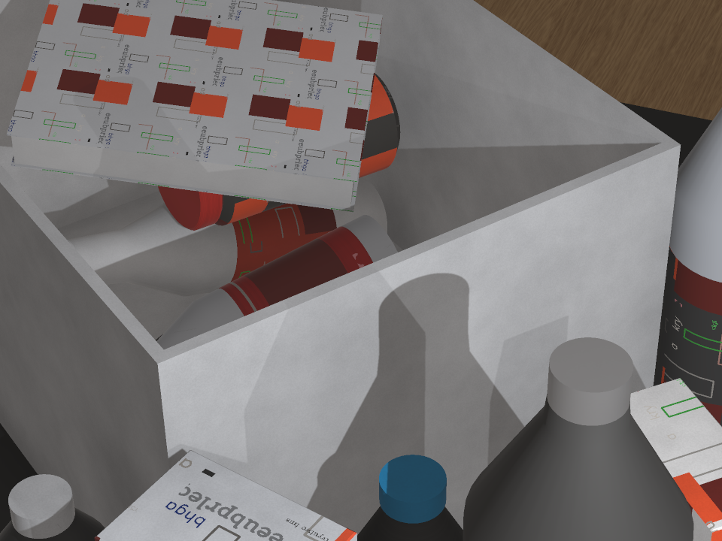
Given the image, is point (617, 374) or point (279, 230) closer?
point (617, 374)

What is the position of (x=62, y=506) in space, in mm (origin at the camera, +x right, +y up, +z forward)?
(-141, -111, 847)

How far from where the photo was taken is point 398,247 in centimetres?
120.5

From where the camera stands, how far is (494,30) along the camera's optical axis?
1010 millimetres

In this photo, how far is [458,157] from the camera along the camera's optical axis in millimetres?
1096

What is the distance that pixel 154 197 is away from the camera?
49.41 inches

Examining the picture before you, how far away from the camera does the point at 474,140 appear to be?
1.073m

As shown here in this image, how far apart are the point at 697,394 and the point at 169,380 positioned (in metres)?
0.331

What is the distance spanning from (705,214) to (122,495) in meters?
0.328

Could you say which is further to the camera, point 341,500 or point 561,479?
point 341,500

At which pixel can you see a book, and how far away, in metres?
[202,97], 1.012 metres

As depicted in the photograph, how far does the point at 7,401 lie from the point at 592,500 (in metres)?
0.489

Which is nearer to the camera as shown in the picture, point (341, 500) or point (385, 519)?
point (385, 519)

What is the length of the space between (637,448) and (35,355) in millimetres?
405

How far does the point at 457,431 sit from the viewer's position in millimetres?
933

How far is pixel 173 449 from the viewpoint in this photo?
82.0 cm

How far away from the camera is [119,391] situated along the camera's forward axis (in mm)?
848

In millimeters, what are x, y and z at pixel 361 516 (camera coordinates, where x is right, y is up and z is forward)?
(0, -127, 925)
